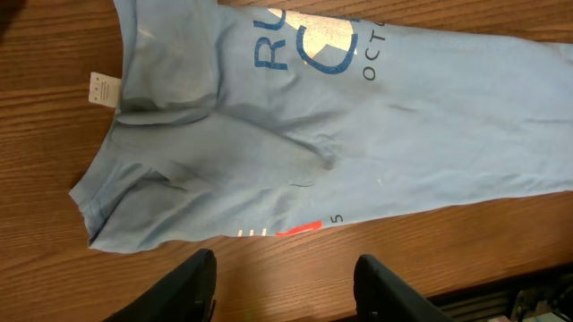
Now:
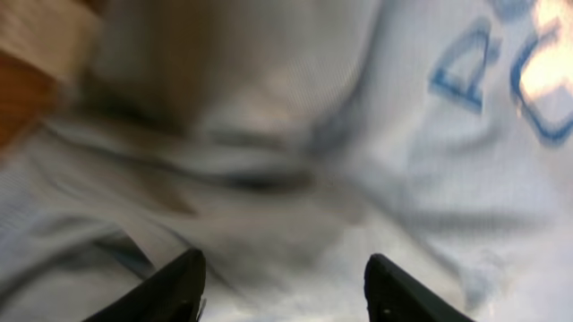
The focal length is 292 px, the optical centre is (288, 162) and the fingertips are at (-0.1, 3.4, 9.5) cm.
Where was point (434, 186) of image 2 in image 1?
[283, 110]
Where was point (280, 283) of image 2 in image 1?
[227, 174]
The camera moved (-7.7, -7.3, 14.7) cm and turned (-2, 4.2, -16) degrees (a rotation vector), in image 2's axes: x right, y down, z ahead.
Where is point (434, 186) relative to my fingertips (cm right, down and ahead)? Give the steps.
In image 1: (283, 110)
Lens distortion: small
Without the rotation = (283, 110) rotated by (2, -4.2, 16) degrees = (278, 97)
Shift in x = 278 − 434 = -156 px
Pixels from centre = 278 − 288 = -10 px
Depth = (focal length × move right − pixels from centre × move ahead) ÷ shift = (292 × (-7.7) − (-10) × 14.7) ÷ (-156) = (-2248.4 − (-147)) ÷ (-156) = -2101.4 ÷ (-156) = 13.5 cm
Right of the camera = (x − centre x) × depth ÷ focal length = (434 − 288) × 13.5 ÷ 292 = 6.8 cm
Down from the camera = (y − centre y) × depth ÷ focal length = (186 − 162) × 13.5 ÷ 292 = 1.1 cm
Offset = (right, down, depth) − fingertips = (6.8, 1.1, 13.5) − (-0.1, 3.4, 9.5) = (6.9, -2.3, 4.0) cm
Between the fingers? no
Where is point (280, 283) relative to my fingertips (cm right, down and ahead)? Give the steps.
In image 1: (227, 174)
Lens distortion: small
Without the rotation = (227, 174) rotated by (2, -4.2, 16) degrees = (205, 143)
Shift in y = 143 − 283 = -140 px
Pixels from centre = 143 − 162 = -19 px
Depth = (focal length × move down − pixels from centre × move ahead) ÷ shift = (292 × (-7.3) − (-19) × 14.7) ÷ (-140) = (-2131.6 − (-279.3)) ÷ (-140) = -1852.3 ÷ (-140) = 13.2 cm
Right of the camera = (x − centre x) × depth ÷ focal length = (280 − 288) × 13.2 ÷ 292 = -0.4 cm
Down from the camera = (y − centre y) × depth ÷ focal length = (283 − 162) × 13.2 ÷ 292 = 5.5 cm
Offset = (right, down, depth) − fingertips = (-0.4, 5.5, 13.2) − (-0.1, 3.4, 9.5) = (-0.3, 2.1, 3.7) cm
Between the fingers? no
